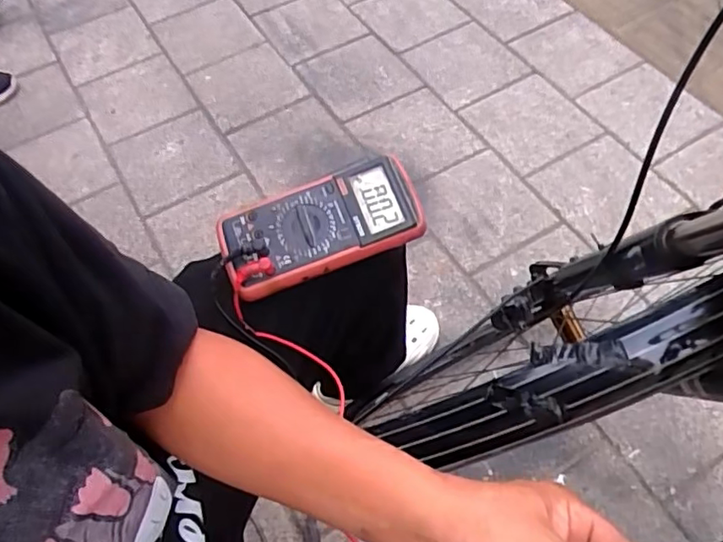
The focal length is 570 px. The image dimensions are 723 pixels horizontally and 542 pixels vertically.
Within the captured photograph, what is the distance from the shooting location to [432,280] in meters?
1.118

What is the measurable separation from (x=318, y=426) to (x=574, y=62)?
1.292 metres

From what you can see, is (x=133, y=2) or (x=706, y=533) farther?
(x=133, y=2)

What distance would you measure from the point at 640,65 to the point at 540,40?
0.247 metres

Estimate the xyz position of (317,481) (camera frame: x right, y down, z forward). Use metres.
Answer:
(-0.030, 0.142, 0.389)

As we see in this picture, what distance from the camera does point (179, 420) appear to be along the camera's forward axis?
15.87 inches

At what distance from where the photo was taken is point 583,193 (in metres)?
1.221

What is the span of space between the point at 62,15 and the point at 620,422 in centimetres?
165.2

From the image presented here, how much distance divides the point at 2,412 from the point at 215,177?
1.079m

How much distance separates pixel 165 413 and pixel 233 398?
0.161 feet

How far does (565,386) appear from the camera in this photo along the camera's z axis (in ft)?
1.231

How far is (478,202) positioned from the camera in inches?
47.92

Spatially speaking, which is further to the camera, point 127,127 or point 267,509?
point 127,127

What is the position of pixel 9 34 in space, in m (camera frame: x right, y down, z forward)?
(-0.911, -0.613, 1.488)

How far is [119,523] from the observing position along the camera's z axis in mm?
320

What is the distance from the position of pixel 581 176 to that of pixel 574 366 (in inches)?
38.18

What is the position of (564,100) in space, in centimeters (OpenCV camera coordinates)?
(47.8, -40.1, 135.3)

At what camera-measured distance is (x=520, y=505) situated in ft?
1.148

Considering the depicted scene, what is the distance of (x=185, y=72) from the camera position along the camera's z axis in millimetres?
1433

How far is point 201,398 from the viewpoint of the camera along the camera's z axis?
1.316ft

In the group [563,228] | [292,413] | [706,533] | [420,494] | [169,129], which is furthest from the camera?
[169,129]

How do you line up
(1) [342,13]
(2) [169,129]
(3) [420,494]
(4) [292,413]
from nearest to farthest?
1. (3) [420,494]
2. (4) [292,413]
3. (2) [169,129]
4. (1) [342,13]
